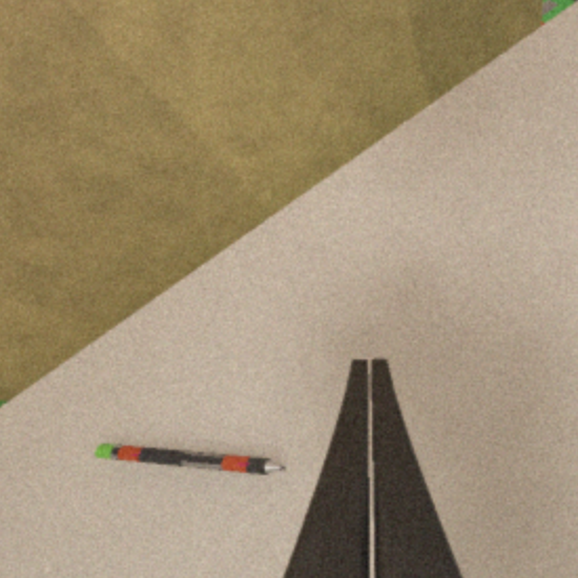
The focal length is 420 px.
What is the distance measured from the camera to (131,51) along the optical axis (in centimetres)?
49.5

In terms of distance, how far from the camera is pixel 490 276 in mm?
234

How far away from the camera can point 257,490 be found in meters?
0.26

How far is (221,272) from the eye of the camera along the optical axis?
1.063ft

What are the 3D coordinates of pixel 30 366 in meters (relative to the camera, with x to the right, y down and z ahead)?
(-0.445, 0.121, 0.885)

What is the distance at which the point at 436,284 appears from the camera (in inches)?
9.77

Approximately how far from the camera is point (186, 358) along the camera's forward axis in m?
0.31

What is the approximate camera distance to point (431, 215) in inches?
10.37

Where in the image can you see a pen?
(188, 459)

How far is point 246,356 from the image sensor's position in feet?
0.95
